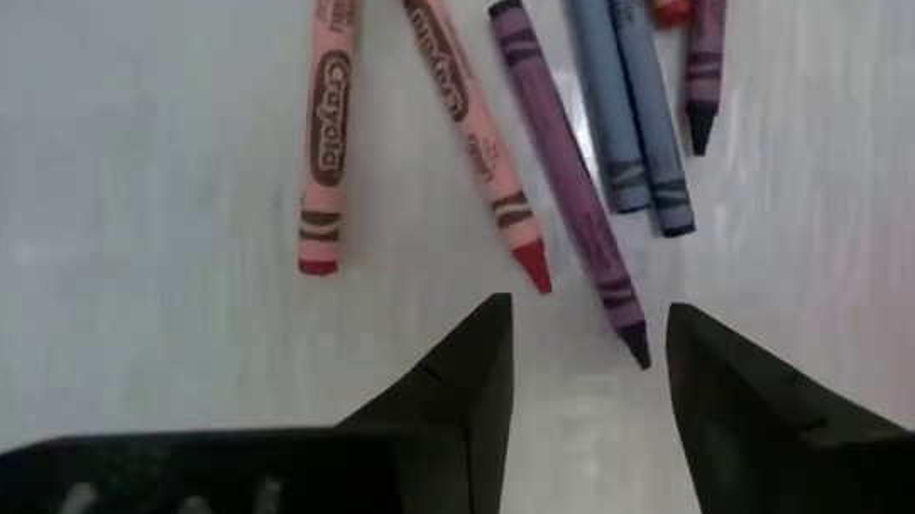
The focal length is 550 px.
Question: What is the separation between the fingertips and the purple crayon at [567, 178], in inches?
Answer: 1.8

